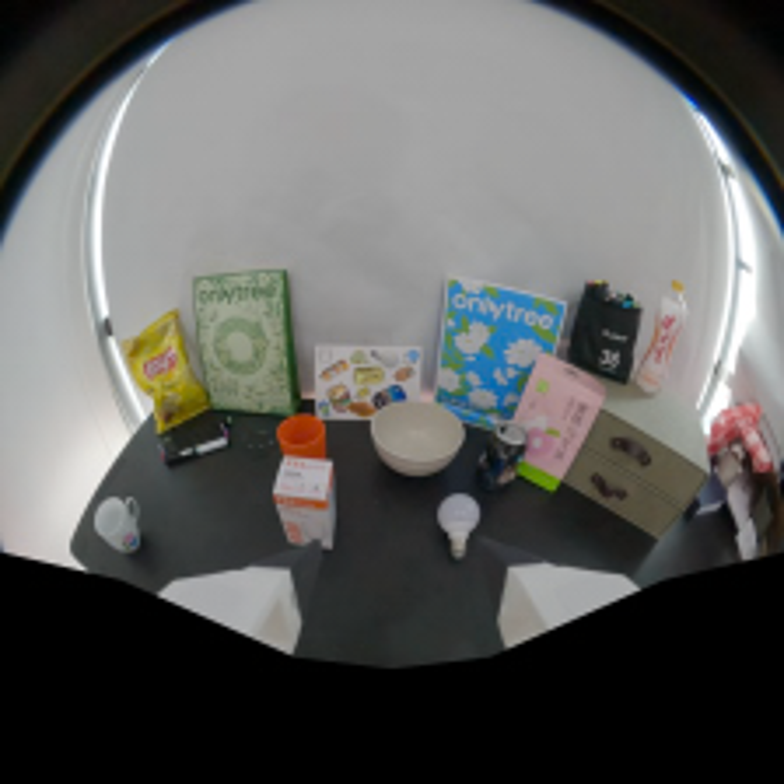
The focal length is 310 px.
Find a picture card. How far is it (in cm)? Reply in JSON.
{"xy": [369, 379], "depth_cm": 59.7}
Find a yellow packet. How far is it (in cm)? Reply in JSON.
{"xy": [162, 372], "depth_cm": 50.2}
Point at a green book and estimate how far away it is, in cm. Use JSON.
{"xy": [243, 341], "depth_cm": 53.2}
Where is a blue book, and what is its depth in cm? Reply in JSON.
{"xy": [498, 348], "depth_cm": 50.8}
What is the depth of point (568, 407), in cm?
42.7
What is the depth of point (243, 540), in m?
0.368
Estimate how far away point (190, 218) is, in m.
0.414
